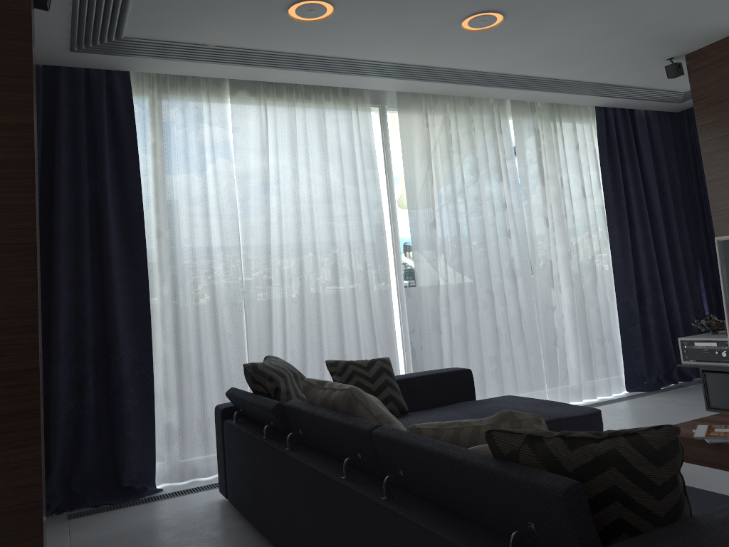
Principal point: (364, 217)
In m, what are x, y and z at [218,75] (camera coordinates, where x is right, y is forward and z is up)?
(-0.97, 4.15, 0.94)

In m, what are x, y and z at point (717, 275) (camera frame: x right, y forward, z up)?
(3.31, 5.90, -0.55)

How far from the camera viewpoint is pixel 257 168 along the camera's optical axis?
4.35 metres

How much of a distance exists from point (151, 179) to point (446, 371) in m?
2.25

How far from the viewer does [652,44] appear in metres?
4.33

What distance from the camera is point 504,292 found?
5.00m

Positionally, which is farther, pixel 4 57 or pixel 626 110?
pixel 626 110

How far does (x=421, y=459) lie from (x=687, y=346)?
12.4 ft

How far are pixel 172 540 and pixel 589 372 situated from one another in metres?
3.66

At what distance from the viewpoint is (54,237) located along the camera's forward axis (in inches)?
143

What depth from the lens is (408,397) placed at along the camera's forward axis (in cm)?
383

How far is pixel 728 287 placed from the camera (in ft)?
14.2

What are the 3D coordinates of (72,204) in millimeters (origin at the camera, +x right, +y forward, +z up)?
(-1730, 3731, 79)

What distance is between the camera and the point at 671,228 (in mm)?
5945

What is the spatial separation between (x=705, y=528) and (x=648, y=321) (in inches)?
192

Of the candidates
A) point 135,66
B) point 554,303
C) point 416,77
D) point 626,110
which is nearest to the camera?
point 135,66

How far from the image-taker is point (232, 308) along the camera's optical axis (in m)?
4.10

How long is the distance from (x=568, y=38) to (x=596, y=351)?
271cm

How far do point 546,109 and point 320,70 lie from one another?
231cm

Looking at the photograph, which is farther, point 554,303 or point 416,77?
point 554,303

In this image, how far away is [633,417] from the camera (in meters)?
4.46

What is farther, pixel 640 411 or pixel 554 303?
pixel 554 303

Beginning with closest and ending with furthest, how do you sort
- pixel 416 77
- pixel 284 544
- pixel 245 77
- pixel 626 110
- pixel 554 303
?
pixel 284 544 < pixel 245 77 < pixel 416 77 < pixel 554 303 < pixel 626 110
